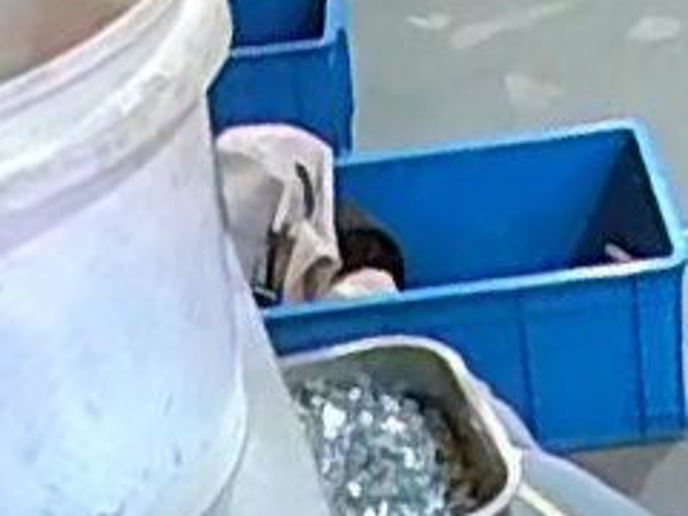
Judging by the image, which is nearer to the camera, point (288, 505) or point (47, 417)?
point (47, 417)

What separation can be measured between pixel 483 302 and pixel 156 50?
1.307m

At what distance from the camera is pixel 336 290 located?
178.7 cm

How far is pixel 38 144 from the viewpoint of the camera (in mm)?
404

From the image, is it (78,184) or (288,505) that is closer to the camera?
(78,184)

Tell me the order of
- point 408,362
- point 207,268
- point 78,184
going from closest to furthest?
point 78,184, point 207,268, point 408,362

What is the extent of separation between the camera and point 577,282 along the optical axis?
67.17 inches

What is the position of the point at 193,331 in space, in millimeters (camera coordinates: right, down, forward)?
(-42, 20, 488)

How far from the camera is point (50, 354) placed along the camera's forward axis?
0.439m

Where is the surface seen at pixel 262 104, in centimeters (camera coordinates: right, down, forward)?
(-10.6, -19.9, 227.7)

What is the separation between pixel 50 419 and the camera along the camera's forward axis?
0.448 m

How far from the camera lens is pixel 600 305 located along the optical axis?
1733 millimetres

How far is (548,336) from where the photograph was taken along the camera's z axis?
5.753 ft

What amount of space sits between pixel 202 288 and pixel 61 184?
83mm

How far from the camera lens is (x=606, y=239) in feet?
5.936

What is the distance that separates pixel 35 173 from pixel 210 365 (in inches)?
4.56

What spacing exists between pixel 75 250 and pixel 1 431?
53 millimetres

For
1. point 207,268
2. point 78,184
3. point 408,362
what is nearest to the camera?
point 78,184

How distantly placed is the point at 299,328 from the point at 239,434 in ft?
3.897

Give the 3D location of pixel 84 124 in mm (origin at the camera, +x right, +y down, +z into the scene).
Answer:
(-61, -31, 411)

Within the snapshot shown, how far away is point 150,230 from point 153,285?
19 mm

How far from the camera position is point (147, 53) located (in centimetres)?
42.7

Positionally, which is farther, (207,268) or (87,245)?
(207,268)
